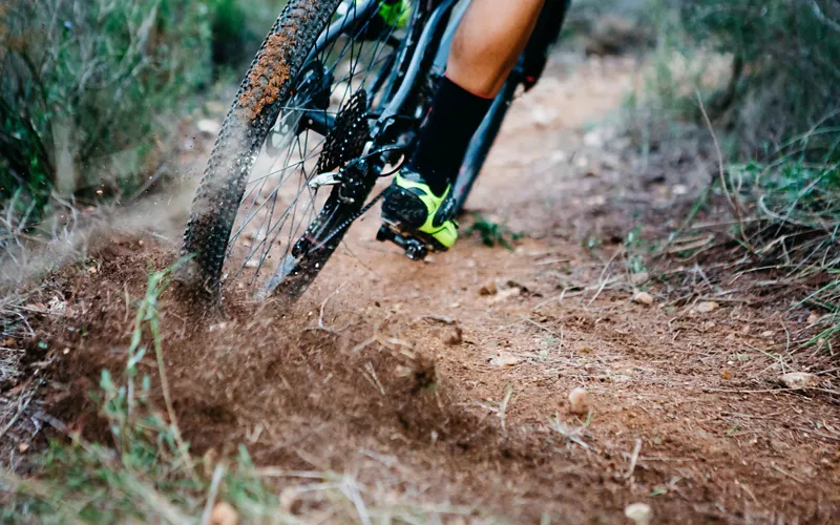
object width the black cycling sock at (447,134)	8 centimetres
the neon yellow cycling shoe at (420,210)_width	10 centimetres
